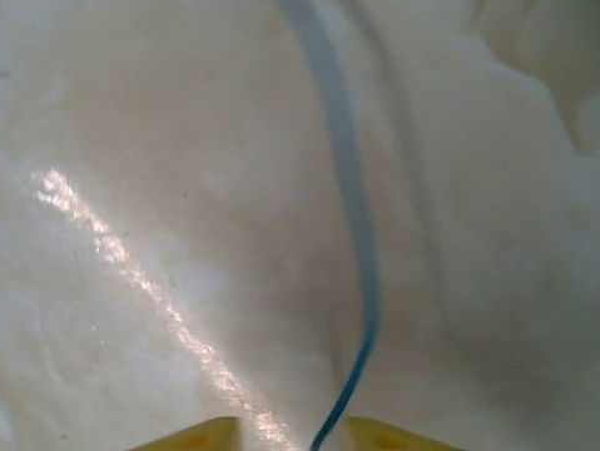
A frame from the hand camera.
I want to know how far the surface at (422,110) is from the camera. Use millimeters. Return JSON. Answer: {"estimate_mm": 108}
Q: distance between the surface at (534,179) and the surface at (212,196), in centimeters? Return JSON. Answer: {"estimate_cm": 7.1}
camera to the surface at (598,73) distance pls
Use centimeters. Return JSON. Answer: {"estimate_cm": 10.4}
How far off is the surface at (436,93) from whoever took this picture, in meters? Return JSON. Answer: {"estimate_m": 0.107}
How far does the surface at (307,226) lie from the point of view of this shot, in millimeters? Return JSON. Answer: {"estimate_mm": 113}
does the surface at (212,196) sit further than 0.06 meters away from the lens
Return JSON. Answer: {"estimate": true}
